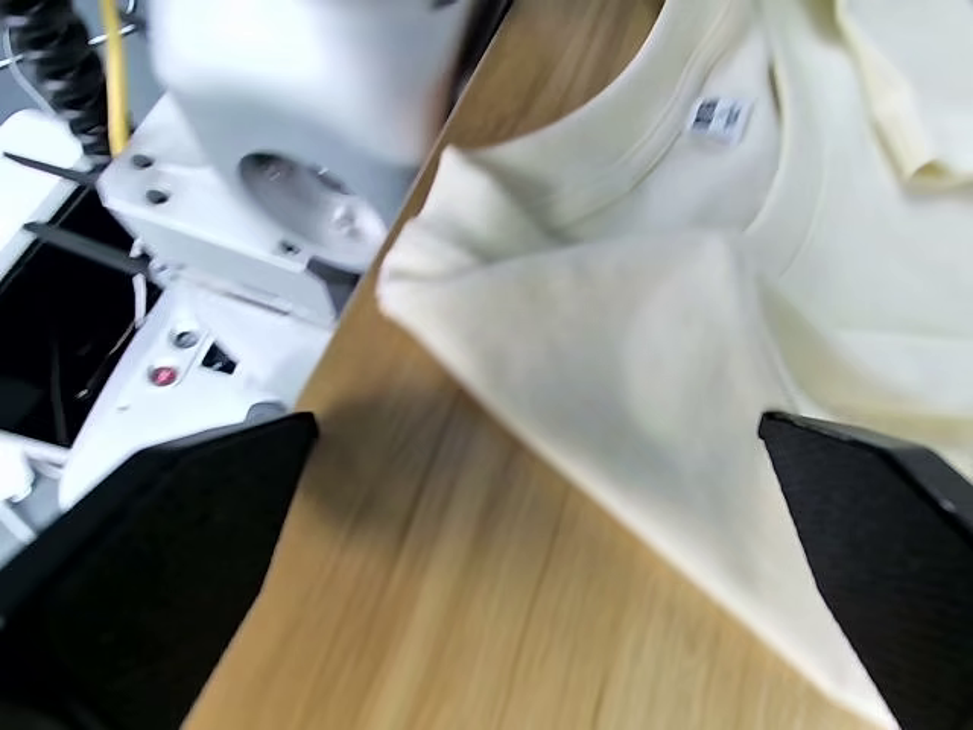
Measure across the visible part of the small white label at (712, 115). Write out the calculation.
Actual size: about 1.8 cm
Opposite edges: (693, 110), (746, 125)
Size in the image = sqrt((746 - 693)^2 + (125 - 110)^2) = 55 px
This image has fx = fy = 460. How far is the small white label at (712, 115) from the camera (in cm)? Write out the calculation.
Depth = focal length * actual size / size in the image = 460 * 1.8 / 55 = 15.1 cm
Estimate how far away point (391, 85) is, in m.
0.134
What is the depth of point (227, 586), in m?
0.070
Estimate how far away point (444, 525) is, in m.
0.098
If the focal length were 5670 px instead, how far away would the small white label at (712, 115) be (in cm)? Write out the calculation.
Depth = focal length * actual size / size in the image = 5670 * 1.8 / 55 = 185.6 cm
